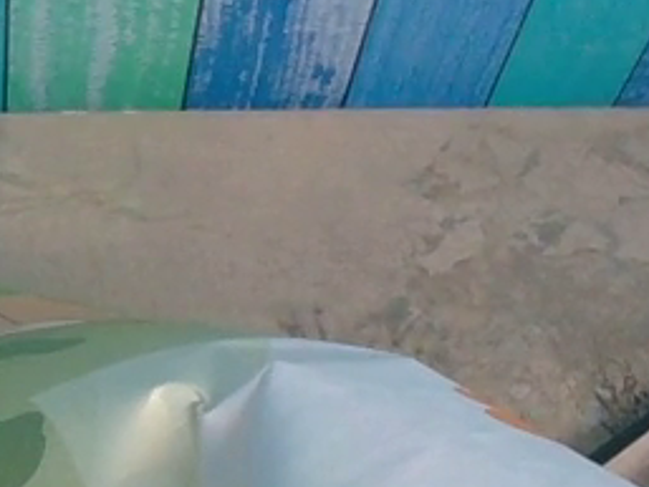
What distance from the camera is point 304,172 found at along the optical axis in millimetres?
511

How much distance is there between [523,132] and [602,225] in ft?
0.252

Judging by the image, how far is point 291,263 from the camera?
0.463 m

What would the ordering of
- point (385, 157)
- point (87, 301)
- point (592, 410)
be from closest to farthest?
1. point (87, 301)
2. point (592, 410)
3. point (385, 157)

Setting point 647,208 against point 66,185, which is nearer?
point 66,185

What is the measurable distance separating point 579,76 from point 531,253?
163mm

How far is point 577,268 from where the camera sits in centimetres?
51.5

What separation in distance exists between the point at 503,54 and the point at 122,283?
283 mm

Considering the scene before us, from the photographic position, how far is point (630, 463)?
0.418 metres

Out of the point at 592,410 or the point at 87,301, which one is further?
the point at 592,410

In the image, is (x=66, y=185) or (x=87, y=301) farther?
(x=66, y=185)

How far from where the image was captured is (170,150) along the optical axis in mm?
497

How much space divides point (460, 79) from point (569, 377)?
8.30 inches

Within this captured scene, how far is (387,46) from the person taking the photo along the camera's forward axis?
1.844 ft

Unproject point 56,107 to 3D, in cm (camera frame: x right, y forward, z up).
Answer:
(-14.0, 51.4, 7.1)

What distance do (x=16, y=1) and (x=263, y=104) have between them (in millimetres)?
150

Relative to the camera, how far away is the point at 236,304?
1.430 feet

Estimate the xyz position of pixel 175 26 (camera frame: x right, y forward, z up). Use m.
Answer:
(-0.076, 0.507, 0.109)

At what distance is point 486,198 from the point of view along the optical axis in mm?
536

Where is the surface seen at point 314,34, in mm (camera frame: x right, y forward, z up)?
(-6, 538, 110)

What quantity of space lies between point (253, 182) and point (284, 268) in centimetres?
5.8

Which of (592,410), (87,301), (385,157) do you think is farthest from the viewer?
(385,157)

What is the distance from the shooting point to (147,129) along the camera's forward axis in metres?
0.503
